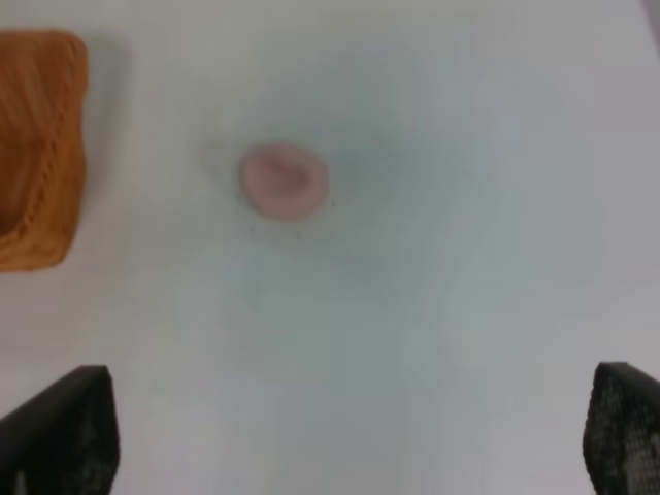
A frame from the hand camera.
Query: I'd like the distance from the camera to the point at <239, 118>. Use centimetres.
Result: The camera is 52.2cm from the point at <239, 118>.
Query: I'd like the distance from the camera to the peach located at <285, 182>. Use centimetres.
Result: The camera is 46.7cm from the peach located at <285, 182>.
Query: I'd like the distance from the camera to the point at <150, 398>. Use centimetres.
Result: The camera is 42.5cm from the point at <150, 398>.
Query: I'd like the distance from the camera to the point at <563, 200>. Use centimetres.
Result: The camera is 48.6cm from the point at <563, 200>.
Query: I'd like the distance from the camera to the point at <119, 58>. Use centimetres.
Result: The camera is 54.9cm from the point at <119, 58>.
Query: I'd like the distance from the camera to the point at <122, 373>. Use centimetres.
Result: The camera is 43.2cm from the point at <122, 373>.
